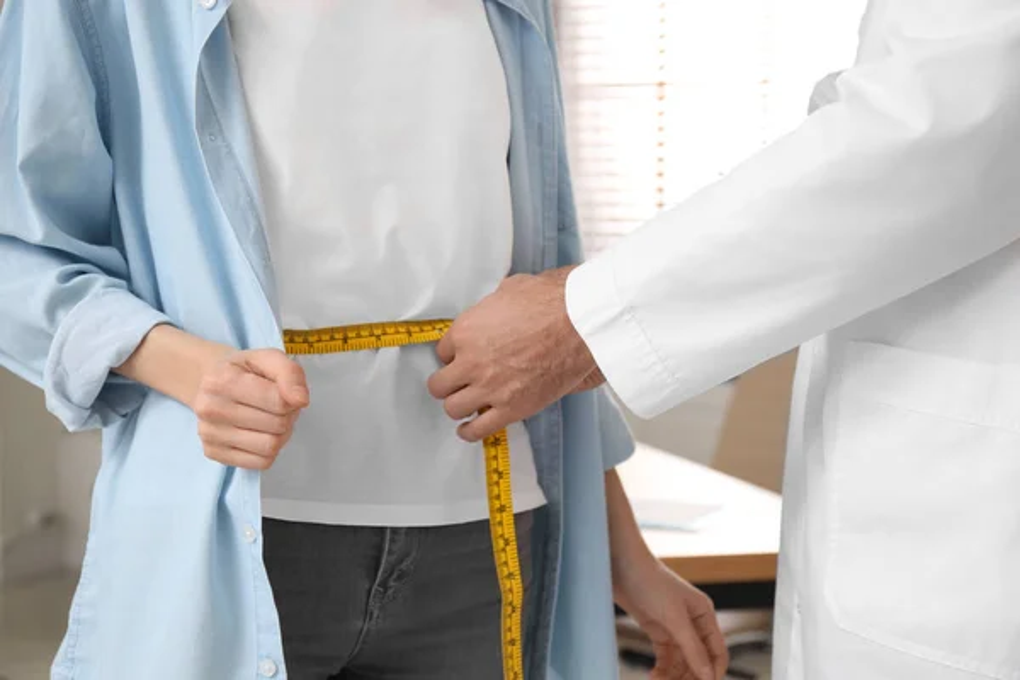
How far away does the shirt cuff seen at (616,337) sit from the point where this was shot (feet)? 6.3
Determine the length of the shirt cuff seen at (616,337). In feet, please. 0.5
